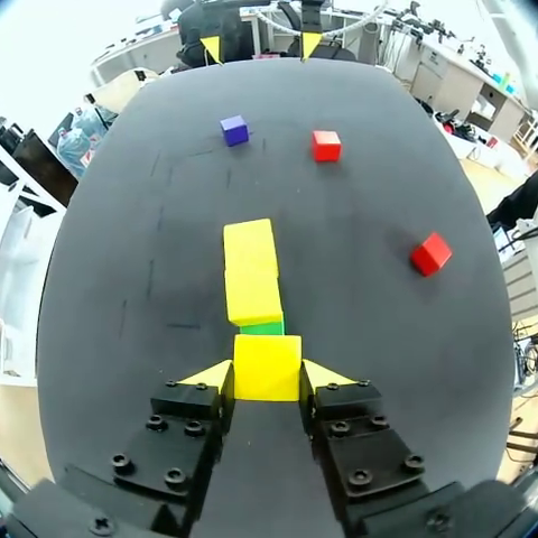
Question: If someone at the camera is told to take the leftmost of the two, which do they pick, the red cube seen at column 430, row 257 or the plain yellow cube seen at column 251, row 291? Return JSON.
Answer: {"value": "the plain yellow cube"}

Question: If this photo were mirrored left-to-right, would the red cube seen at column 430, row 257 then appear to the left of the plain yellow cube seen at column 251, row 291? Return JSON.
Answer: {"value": "yes"}

